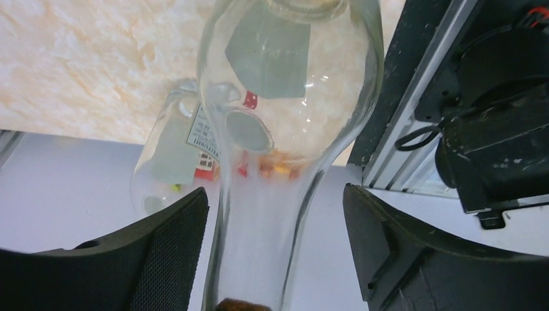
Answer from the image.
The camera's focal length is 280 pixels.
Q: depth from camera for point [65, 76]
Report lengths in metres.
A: Somewhere near 0.363 metres.
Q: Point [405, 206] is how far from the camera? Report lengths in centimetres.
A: The camera is 49.6 centimetres from point [405, 206].
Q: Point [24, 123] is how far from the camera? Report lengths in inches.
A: Point [24, 123] sits about 19.4 inches away.
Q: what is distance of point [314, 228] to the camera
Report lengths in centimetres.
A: The camera is 48.0 centimetres from point [314, 228].
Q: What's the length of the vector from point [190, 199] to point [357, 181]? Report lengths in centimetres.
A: Looks like 43.9 centimetres.
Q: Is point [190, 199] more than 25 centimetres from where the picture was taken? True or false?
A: False
